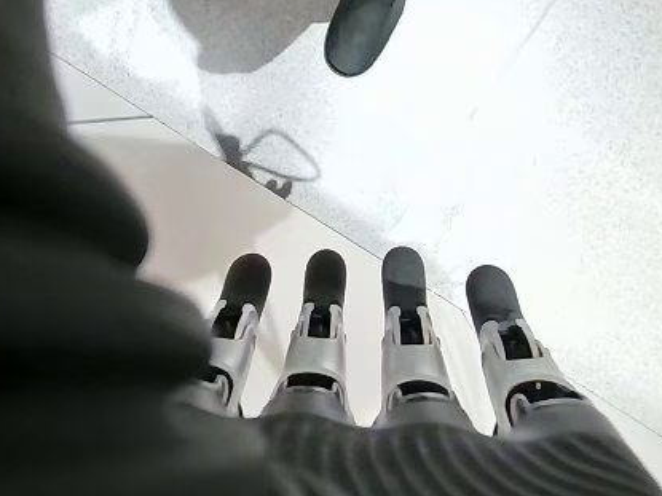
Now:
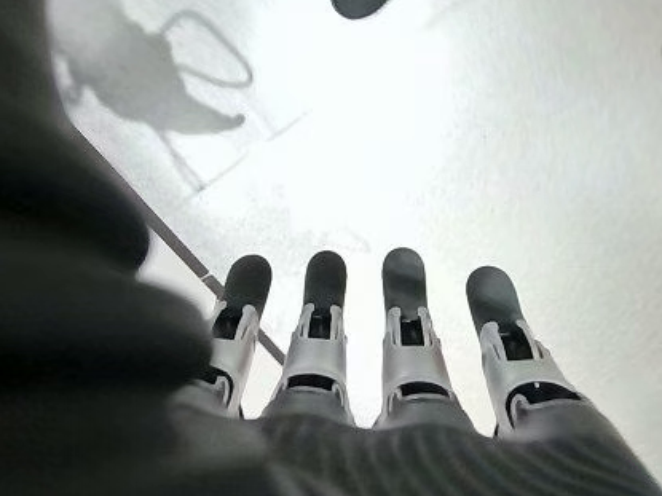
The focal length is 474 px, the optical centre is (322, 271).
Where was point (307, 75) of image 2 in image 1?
[450, 81]
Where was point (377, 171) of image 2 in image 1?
[546, 143]
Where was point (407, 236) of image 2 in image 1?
[599, 196]
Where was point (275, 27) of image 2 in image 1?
[410, 51]
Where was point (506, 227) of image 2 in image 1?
out of view
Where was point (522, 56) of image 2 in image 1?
out of view
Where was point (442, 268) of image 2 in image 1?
[649, 216]
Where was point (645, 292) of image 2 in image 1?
out of view
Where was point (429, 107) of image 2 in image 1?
[583, 60]
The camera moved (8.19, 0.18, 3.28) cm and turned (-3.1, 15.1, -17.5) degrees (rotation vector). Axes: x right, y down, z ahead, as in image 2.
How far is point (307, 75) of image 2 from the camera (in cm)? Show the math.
Same point in image 1: (450, 81)
Lens distortion: small
With the camera's turn undone = (450, 81) rotated by (3.1, -15.1, 17.5) degrees = (378, 89)
Disparity in x = 378 - 307 = 71 px
Pixels from centre = 378 - 322 = 56 px
Depth = (focal length × move right - pixels from centre × move ahead) / disparity = (474 × 8.19 - 56 × 3.28) / 71 = (3882.06 - 183.68) / 71 = 3698.38 / 71 = 52.1 cm
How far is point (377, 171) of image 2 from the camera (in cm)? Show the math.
Same point in image 1: (546, 143)
Lens distortion: small
With the camera's turn undone = (546, 143) rotated by (3.1, -15.1, 17.5) degrees = (439, 178)
Disparity in x = 439 - 377 = 62 px
Pixels from centre = 439 - 322 = 117 px
Depth = (focal length × move right - pixels from centre × move ahead) / disparity = (474 × 8.19 - 117 × 3.28) / 62 = (3882.06 - 383.76) / 62 = 3498.3 / 62 = 56.4 cm
